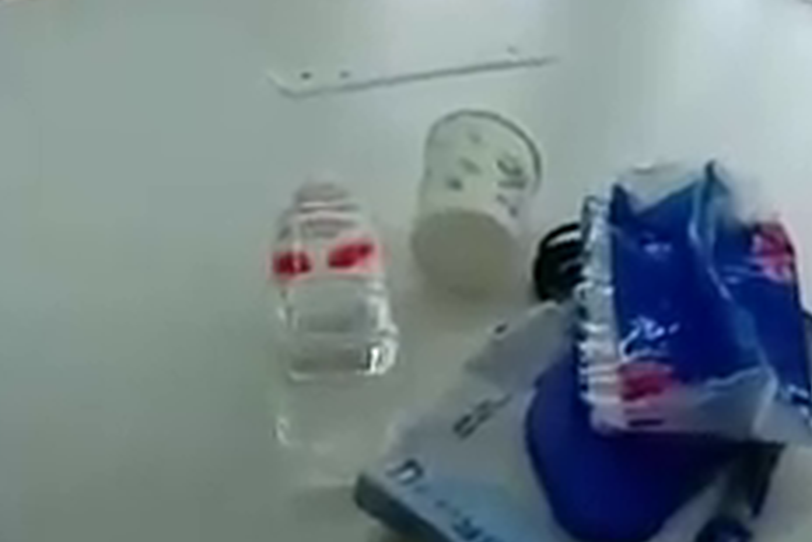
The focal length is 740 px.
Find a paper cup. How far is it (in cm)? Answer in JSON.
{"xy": [477, 183], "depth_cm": 36.3}
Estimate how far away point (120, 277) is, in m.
0.350
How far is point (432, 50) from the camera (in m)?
0.698
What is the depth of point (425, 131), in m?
0.541
